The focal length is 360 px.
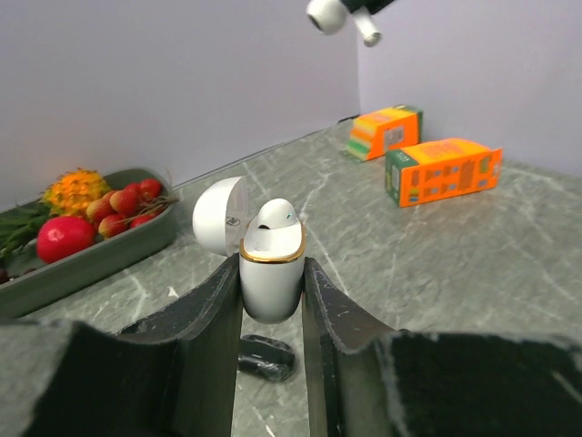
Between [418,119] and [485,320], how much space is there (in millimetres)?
468

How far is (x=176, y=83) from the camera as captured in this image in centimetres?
68.3

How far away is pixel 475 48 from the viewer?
65.0 cm

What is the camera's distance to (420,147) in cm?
56.5

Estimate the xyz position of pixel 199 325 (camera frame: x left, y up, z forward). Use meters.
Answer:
(0.020, -0.023, 0.078)

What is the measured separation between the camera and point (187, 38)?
0.660 meters

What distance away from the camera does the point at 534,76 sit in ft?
1.939

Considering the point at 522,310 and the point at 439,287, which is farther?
the point at 439,287

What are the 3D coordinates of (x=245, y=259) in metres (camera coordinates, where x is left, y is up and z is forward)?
(0.014, -0.012, 0.117)

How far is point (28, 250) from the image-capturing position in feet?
1.878

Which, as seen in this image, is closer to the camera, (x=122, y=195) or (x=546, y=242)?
(x=546, y=242)

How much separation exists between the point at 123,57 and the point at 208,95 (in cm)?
17.0

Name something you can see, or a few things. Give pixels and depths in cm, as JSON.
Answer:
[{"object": "table", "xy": [509, 264], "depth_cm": 42.9}, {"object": "earbud", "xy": [326, 14], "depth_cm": 13.0}]

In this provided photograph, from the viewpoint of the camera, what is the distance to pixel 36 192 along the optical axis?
626mm

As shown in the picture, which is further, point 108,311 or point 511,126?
point 511,126

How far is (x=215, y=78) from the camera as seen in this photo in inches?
28.40

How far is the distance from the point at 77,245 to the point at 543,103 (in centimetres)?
77.9

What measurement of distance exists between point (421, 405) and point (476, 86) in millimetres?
782
